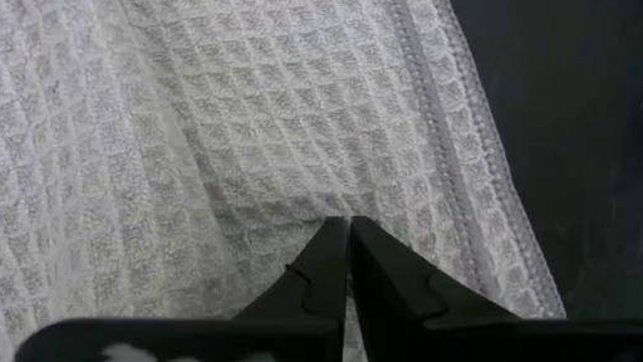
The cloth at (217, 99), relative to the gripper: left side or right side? I'm going with left.
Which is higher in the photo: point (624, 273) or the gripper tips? In the photo, the gripper tips appear higher than point (624, 273).
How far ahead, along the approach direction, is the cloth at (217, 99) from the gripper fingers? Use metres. Looks like 0.008 metres.
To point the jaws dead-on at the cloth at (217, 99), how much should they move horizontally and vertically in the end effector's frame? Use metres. It's 0.033 metres left and 0.035 metres up.
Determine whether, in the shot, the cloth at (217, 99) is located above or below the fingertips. The cloth at (217, 99) appears above the fingertips in the shot.
